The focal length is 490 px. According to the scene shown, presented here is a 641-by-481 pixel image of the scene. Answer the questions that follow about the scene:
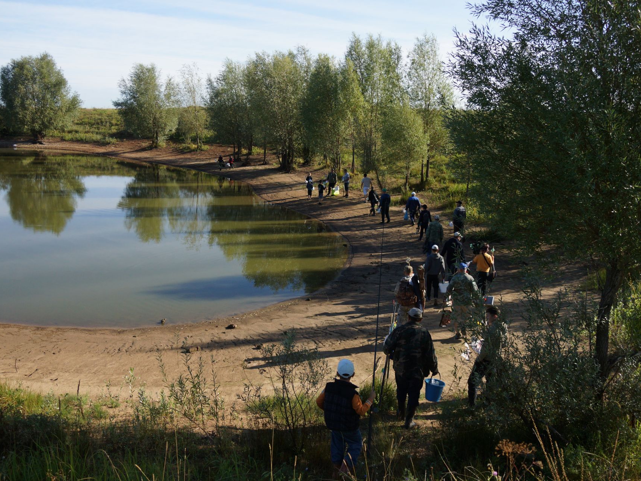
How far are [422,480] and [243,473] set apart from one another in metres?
1.82

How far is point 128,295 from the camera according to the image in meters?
15.0

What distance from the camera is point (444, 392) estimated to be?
8157 mm

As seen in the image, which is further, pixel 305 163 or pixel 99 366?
pixel 305 163

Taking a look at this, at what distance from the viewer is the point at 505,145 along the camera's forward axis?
21.8ft

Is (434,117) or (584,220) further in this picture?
(434,117)

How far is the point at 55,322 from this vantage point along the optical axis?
13.0m

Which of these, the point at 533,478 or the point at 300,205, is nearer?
the point at 533,478

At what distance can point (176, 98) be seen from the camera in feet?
203

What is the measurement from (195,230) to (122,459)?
64.2ft

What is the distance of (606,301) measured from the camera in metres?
6.63

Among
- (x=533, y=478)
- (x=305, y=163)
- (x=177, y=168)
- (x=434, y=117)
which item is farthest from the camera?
(x=177, y=168)

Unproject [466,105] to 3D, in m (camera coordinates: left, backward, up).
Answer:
(-2.21, -7.44, 2.06)

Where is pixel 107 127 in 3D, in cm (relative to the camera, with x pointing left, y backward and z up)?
(3127, -7292, 1663)

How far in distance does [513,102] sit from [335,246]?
14816 mm

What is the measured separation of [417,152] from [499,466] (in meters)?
24.5

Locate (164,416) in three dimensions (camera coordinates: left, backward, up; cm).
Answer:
(220, -697, -248)

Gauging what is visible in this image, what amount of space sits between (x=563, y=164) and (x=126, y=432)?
20.4 ft

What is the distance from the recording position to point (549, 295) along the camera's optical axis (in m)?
12.5

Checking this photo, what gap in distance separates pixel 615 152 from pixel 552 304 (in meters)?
1.82

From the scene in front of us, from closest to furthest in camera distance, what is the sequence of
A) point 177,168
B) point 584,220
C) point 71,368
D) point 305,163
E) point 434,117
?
1. point 584,220
2. point 71,368
3. point 434,117
4. point 305,163
5. point 177,168

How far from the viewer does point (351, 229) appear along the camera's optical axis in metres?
23.9

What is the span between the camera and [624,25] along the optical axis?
583cm
